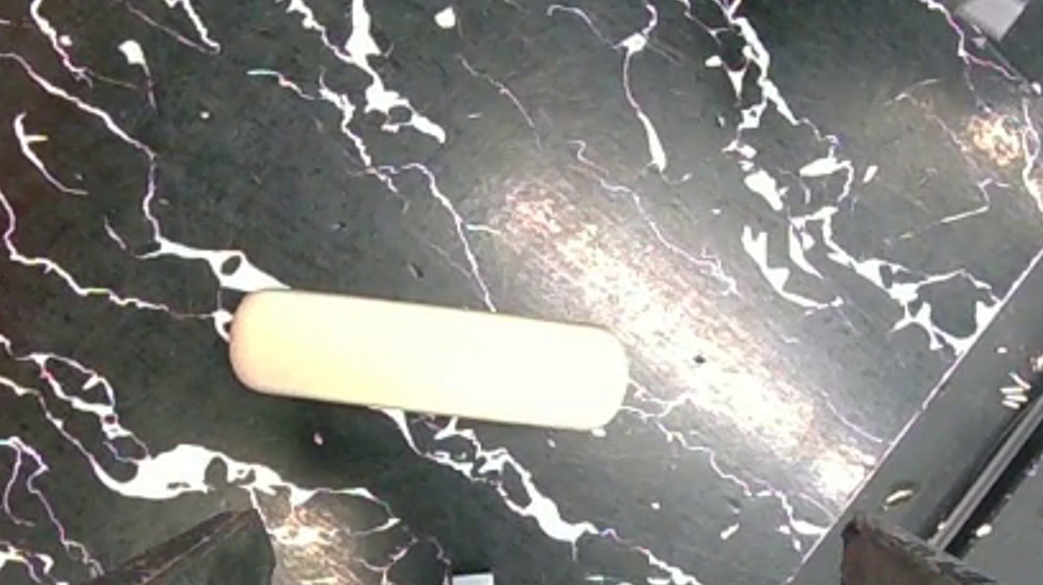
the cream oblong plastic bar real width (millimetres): 27
